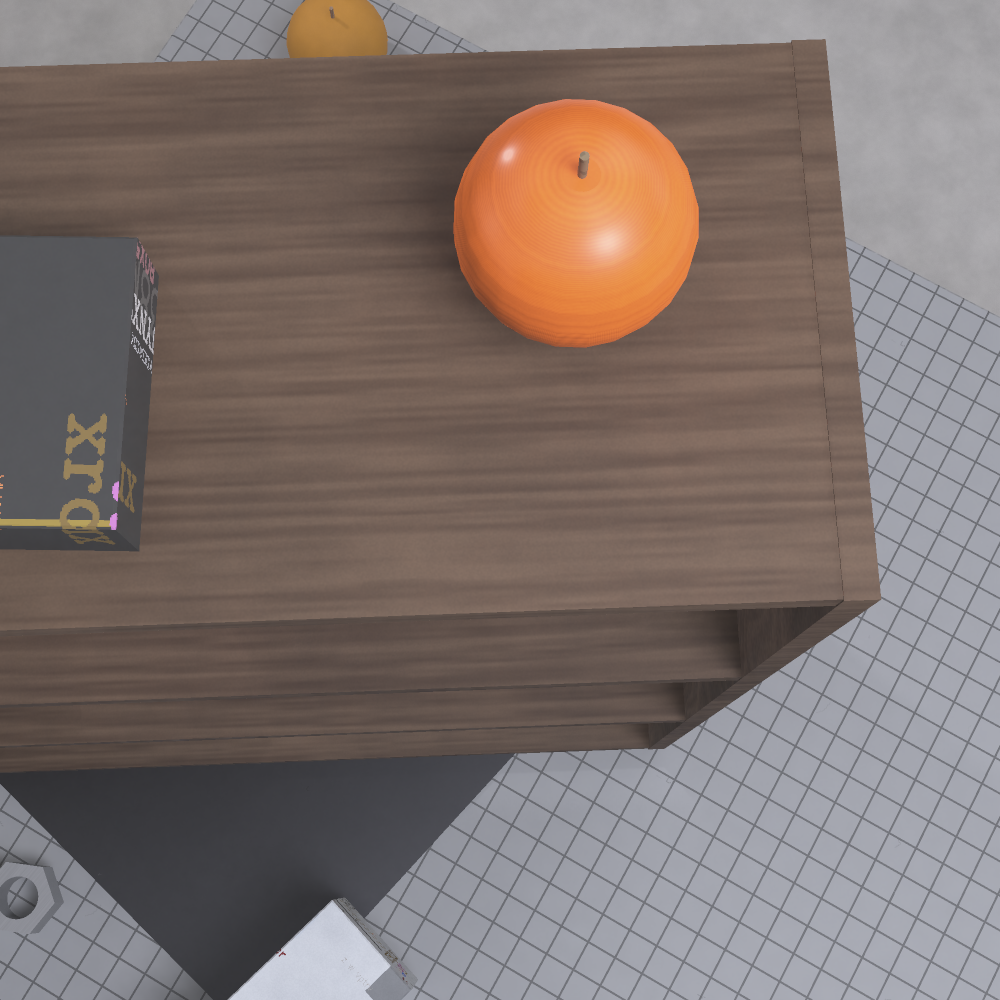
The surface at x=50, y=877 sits 89.9 centimetres from the camera.
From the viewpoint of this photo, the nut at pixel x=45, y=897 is 88.8 centimetres away.
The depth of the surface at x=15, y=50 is 190.8 centimetres.
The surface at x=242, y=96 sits 45.2 centimetres from the camera.
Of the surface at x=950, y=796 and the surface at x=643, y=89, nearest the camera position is the surface at x=643, y=89.
